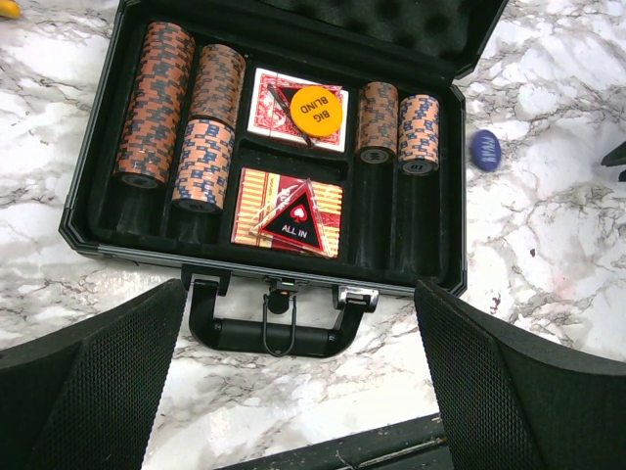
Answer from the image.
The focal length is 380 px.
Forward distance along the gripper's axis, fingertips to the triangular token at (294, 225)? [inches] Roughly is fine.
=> Approximately 5 in.
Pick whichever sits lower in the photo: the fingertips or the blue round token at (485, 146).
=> In the photo, the fingertips appear lower than the blue round token at (485, 146).
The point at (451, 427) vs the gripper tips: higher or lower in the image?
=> In the image, the point at (451, 427) appears lower than the gripper tips.
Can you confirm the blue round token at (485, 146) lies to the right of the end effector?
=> Yes
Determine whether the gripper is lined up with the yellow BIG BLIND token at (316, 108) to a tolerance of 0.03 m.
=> No
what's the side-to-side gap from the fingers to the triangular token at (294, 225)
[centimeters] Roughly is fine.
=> 1 cm to the left, roughly.
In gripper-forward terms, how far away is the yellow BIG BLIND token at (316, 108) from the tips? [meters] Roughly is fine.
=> 0.23 m more.
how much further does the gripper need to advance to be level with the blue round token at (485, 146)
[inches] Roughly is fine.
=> About 11 in, forward only.
